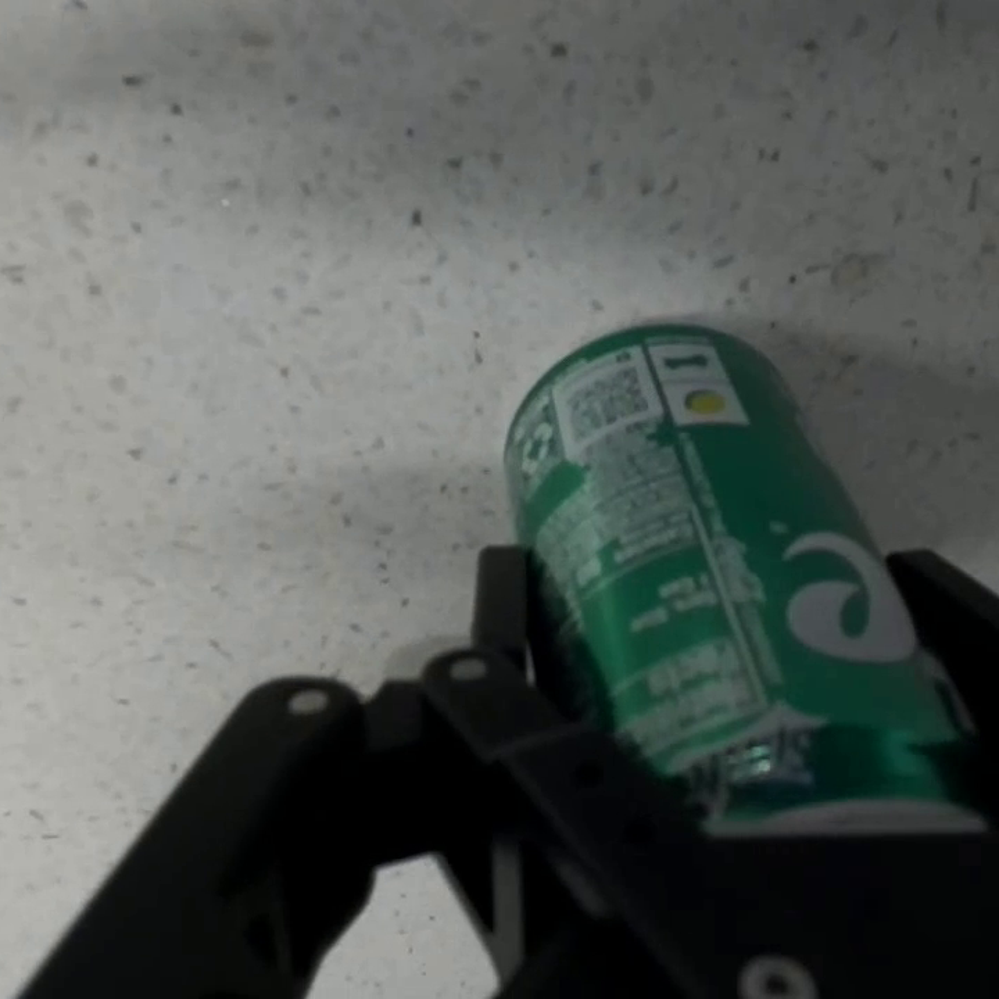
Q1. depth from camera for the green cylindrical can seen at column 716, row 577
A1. Around 13.5cm.

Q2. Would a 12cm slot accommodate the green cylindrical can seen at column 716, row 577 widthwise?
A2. Yes

